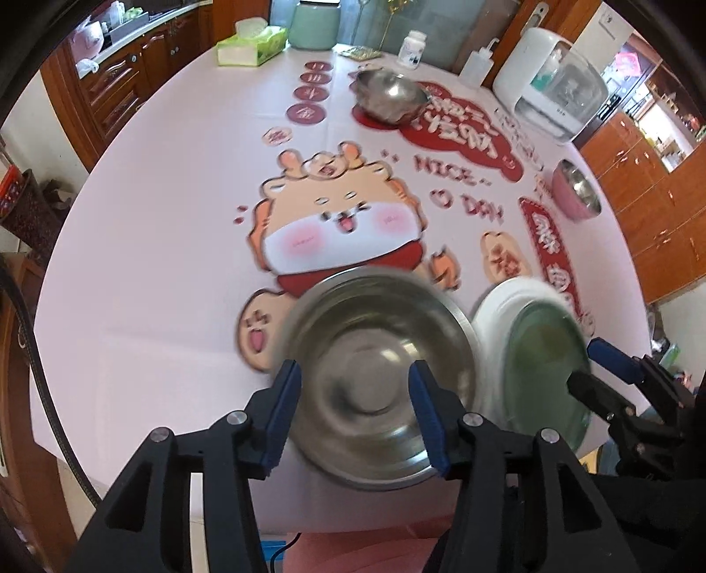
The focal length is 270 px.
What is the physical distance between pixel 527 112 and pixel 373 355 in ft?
2.306

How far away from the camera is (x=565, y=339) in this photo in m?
0.241

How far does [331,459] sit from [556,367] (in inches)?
9.86

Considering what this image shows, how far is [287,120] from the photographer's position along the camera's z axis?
0.978 ft

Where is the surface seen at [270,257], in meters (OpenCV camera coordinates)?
(-0.071, -0.036, 0.230)

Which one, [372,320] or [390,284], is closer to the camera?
[390,284]

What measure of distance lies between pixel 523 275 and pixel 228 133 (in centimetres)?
41.2

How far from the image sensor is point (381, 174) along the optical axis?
291 mm

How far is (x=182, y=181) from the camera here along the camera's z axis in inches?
9.36

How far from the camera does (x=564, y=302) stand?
26.9 cm

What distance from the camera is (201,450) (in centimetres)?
6.4

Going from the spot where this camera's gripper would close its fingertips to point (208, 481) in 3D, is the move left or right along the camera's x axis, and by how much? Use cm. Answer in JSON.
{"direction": "left", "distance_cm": 3.5}

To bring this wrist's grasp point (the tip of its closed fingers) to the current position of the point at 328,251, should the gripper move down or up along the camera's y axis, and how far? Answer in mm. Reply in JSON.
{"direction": "up", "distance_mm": 78}

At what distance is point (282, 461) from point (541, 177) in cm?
60.2

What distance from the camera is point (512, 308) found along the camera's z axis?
0.236 metres

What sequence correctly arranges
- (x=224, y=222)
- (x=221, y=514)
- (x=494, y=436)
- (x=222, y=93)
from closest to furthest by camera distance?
(x=221, y=514) < (x=494, y=436) < (x=224, y=222) < (x=222, y=93)

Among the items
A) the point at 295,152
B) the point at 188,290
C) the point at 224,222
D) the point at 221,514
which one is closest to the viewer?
the point at 221,514

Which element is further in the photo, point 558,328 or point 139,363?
point 558,328

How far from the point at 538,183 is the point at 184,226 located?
0.558 metres

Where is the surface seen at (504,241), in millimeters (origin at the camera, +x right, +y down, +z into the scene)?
(193, -73, 300)

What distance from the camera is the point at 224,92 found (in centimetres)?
30.5

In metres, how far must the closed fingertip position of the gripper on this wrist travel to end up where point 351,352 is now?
0.084

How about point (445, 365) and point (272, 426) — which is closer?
point (272, 426)

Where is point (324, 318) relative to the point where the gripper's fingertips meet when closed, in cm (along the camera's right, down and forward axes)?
(-1.8, -2.1, 5.5)

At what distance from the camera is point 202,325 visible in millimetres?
198

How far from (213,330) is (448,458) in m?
0.195

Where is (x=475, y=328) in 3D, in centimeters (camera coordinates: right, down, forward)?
(11.2, 2.6, 22.6)
